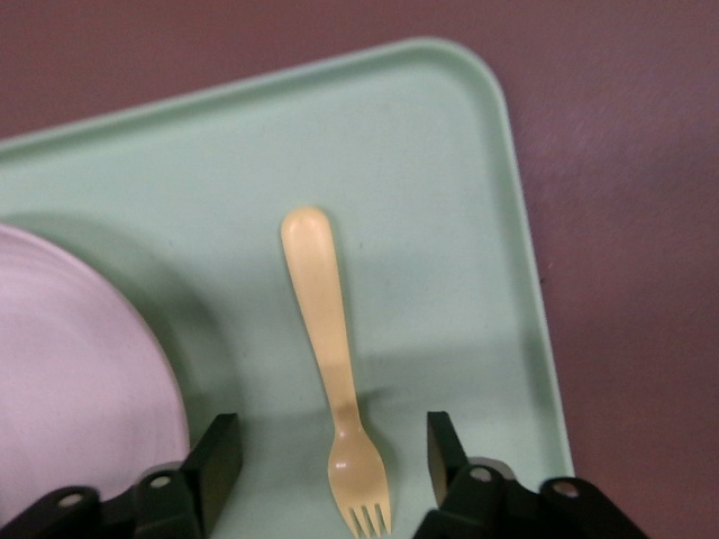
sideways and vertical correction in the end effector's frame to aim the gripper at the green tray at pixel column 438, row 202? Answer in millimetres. 44mm to the right / 86mm up.
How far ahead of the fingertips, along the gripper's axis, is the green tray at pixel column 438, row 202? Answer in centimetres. 3cm.
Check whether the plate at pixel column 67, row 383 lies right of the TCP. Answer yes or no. No.
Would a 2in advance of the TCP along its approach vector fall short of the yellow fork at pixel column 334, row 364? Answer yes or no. No.
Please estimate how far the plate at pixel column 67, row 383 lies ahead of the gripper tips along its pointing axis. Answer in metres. 0.04m.
